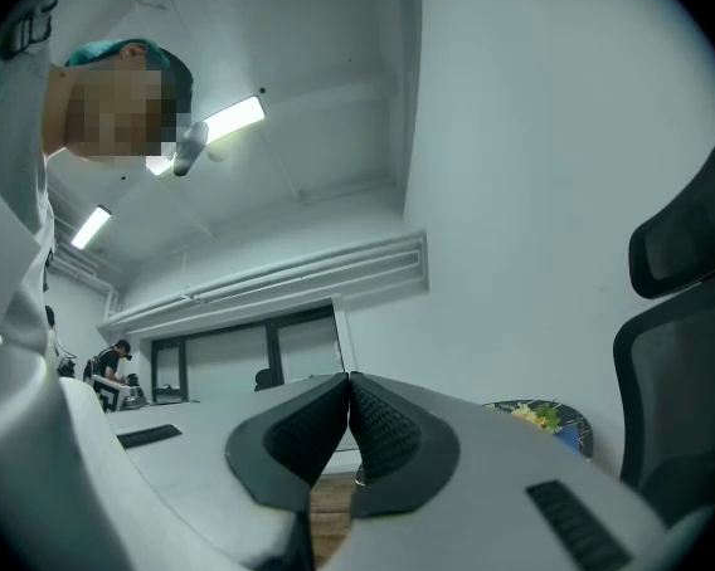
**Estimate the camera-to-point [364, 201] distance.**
roughly 2.4 metres

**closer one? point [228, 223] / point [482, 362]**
point [482, 362]

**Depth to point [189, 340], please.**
roughly 2.4 metres

